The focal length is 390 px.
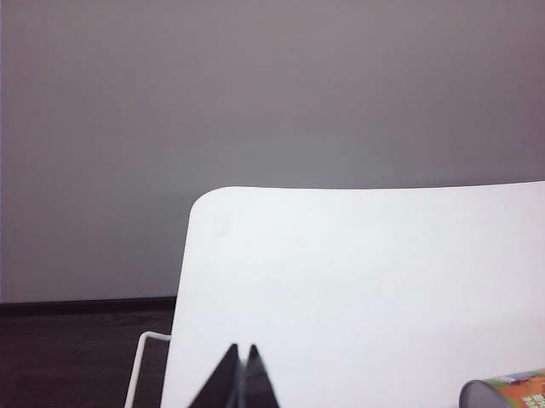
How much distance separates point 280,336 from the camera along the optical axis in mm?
343

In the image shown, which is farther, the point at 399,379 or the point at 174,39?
the point at 174,39

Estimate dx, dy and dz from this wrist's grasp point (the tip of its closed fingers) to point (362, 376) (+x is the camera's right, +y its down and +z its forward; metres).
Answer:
(0.076, 0.101, 0.219)

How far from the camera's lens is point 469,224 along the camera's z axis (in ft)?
1.486

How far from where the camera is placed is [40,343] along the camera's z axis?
3.934ft

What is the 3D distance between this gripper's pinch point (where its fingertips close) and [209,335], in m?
0.269

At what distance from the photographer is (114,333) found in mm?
1225

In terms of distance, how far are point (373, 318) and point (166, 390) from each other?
0.188 metres

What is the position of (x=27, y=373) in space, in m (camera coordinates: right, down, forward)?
(-0.736, 0.494, 1.129)

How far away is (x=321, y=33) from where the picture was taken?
0.708 metres

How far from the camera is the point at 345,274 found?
1.302ft

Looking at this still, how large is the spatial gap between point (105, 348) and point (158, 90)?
2.768 feet

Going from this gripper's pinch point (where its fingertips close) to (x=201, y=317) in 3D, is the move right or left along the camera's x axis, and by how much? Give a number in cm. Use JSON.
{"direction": "left", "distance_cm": 6.4}

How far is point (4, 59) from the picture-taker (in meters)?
0.699

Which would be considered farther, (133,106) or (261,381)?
(133,106)

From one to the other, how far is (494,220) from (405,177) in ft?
1.648

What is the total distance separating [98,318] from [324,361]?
1157 mm

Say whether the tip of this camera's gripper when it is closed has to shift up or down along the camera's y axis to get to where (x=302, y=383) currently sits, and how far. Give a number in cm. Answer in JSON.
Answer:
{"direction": "down", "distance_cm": 10.5}

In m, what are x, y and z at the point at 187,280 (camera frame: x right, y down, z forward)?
(-0.095, 0.077, 0.398)

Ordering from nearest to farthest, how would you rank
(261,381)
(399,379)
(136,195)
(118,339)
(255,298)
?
(261,381) → (399,379) → (255,298) → (136,195) → (118,339)

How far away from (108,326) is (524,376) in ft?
4.088

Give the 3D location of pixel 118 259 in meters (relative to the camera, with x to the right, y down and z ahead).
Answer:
(-0.447, 0.152, 1.079)

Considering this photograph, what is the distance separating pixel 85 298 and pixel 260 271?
99.5cm

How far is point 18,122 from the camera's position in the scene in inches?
30.82

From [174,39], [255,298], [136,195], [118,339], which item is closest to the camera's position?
[255,298]

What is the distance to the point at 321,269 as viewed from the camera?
403 mm

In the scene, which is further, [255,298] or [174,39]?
[174,39]
